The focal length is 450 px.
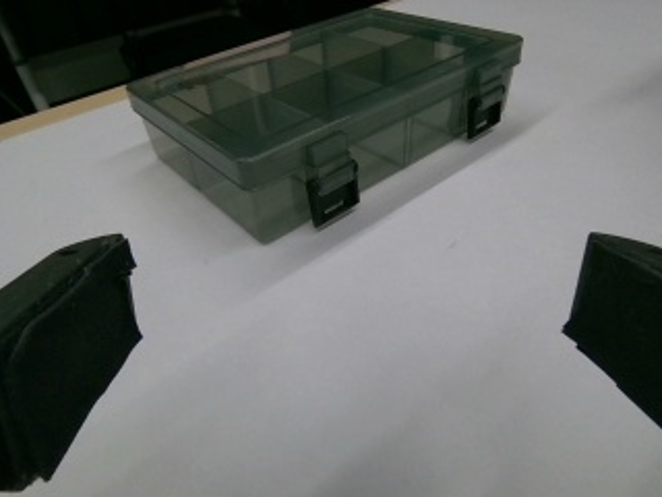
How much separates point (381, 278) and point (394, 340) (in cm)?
3.3

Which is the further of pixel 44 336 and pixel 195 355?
pixel 195 355

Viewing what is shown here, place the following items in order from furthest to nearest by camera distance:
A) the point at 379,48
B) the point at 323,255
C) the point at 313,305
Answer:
the point at 379,48 > the point at 323,255 > the point at 313,305

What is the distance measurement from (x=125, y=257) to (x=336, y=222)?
141 millimetres

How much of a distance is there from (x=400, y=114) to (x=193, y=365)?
5.95 inches

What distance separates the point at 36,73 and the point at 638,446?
1.725m

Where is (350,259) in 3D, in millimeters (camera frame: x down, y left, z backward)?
(5, -9, -201)

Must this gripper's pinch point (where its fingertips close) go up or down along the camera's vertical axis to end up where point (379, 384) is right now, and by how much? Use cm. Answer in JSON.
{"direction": "down", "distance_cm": 4.4}

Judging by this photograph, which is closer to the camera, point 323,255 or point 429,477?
point 429,477

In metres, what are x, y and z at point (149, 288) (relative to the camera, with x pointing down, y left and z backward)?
(0.018, 0.080, -0.196)

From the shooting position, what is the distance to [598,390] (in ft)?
0.481

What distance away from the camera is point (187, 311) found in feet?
0.605

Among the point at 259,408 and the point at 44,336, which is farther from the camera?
the point at 259,408

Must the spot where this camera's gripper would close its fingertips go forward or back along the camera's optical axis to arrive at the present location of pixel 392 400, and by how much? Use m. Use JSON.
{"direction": "forward", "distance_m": 0.036}

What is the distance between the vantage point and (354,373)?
0.514 feet

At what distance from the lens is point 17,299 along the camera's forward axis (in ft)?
0.217

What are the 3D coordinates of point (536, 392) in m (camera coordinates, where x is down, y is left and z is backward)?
(0.047, -0.067, -0.147)

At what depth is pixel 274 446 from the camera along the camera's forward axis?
139 mm

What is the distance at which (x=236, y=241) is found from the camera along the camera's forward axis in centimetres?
21.7

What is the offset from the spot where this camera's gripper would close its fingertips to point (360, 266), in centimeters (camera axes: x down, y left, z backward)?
(0.6, -0.6, -8.6)

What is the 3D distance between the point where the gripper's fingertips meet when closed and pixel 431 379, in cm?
6.5

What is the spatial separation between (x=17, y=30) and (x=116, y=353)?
66.14 inches

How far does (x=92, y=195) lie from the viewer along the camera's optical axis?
0.842 ft

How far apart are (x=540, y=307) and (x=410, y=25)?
0.733 feet

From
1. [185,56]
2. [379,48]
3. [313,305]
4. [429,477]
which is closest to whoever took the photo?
[429,477]

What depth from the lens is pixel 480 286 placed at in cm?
18.4

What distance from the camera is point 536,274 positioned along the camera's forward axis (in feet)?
0.614
